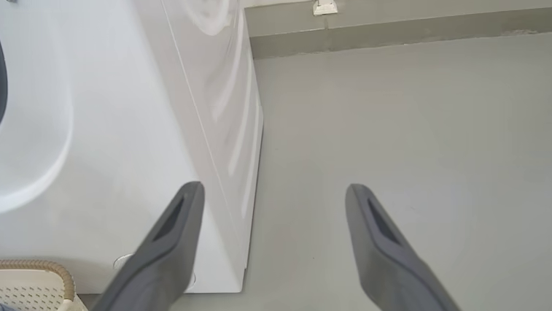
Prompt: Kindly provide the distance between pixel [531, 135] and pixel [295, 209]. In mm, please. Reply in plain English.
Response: Between pixel [531, 135] and pixel [295, 209], the distance is 452 millimetres.

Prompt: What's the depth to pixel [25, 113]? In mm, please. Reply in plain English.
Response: The camera depth at pixel [25, 113] is 321 millimetres.

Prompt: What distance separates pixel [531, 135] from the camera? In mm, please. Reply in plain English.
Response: In camera coordinates, pixel [531, 135] has a depth of 651 millimetres.

